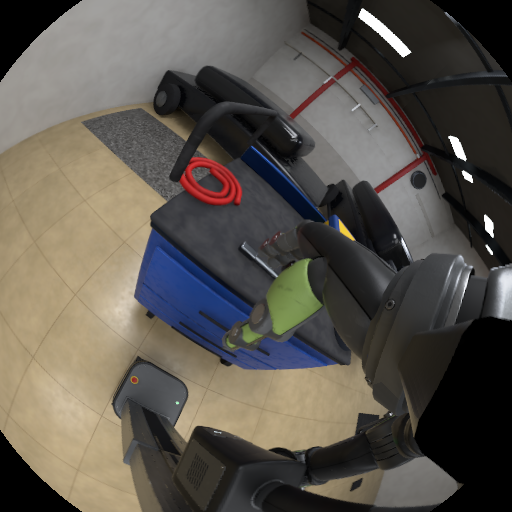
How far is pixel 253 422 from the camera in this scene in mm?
1181

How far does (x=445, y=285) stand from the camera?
1.23 inches

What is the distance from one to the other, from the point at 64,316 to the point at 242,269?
1308 mm

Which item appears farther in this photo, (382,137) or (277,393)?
(382,137)

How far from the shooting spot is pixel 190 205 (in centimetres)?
51.7

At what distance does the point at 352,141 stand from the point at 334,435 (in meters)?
7.25

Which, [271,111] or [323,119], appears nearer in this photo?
[271,111]

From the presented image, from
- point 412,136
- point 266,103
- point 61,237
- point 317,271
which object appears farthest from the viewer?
point 412,136

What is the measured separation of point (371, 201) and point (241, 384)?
11.219 ft

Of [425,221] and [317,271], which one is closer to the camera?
[317,271]

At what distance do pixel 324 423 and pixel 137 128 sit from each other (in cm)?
469.9

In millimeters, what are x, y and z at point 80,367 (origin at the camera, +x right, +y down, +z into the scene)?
(-1128, 716, 655)

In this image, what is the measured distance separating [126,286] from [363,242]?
2782 mm

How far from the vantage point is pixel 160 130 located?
2114 mm

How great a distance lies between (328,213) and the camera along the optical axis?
372.4cm

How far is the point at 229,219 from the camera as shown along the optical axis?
0.60m

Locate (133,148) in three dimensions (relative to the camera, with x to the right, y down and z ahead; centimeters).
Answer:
(-150.0, -131.6, 167.0)

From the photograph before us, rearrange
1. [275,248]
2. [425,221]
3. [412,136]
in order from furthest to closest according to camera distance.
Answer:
[425,221] > [412,136] > [275,248]

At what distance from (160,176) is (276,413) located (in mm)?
2773

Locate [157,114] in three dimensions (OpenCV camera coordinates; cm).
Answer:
(-170.6, -245.0, 225.2)

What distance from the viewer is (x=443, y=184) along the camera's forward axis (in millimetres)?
3961

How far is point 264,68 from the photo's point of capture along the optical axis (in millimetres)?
3825

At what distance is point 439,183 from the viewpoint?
13.488ft
